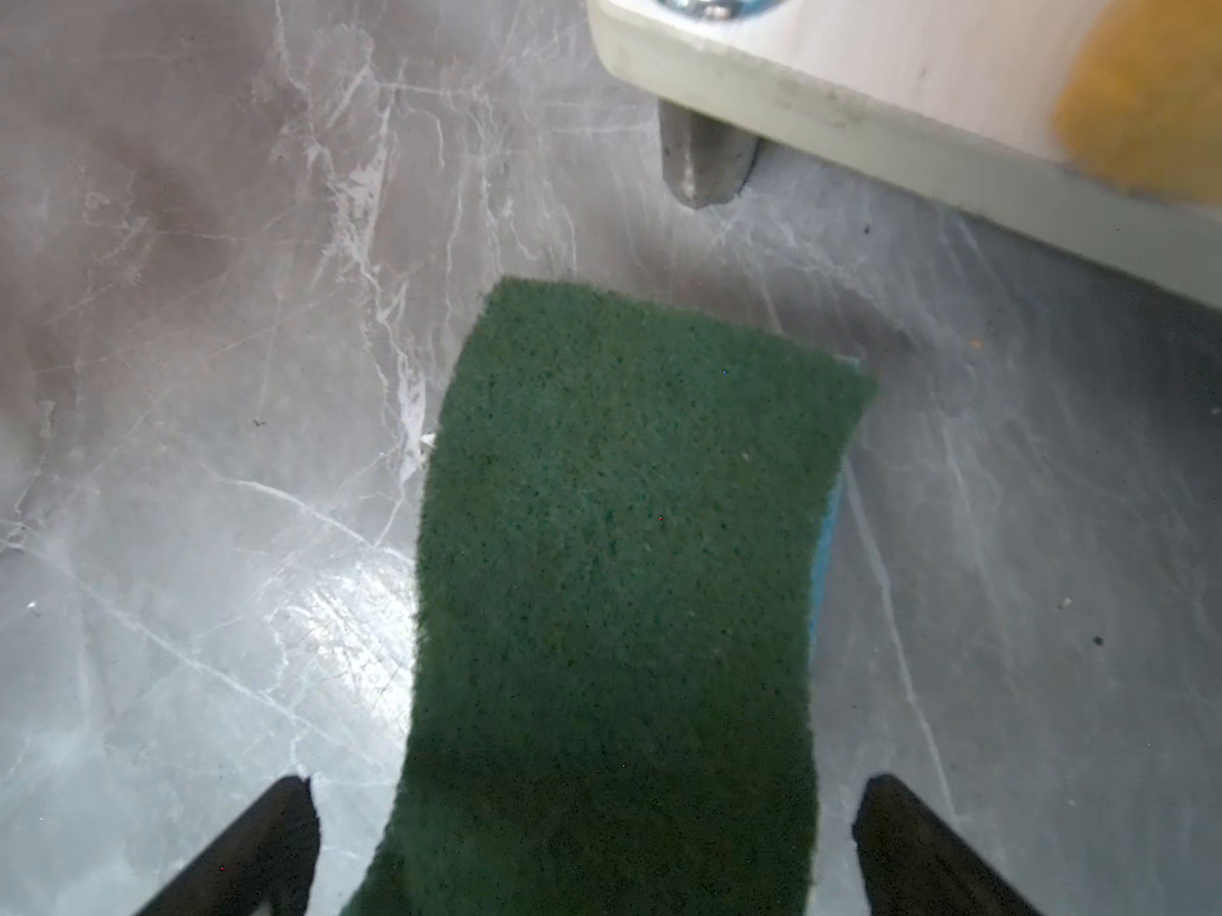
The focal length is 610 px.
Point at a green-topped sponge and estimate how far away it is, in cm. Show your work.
Position in the image: (589, 878)
Edge pixels: (418, 631), (807, 709)
Apparent span = sqrt((807 - 418)^2 + (709 - 631)^2) = 397 px
Actual span ≈ 6.3 cm
Depth = focal length * actual span / apparent span = 610 * 6.3 / 397 = 9.7 cm
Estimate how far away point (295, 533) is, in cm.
16.4
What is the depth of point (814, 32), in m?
0.088
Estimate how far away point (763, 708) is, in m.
0.092
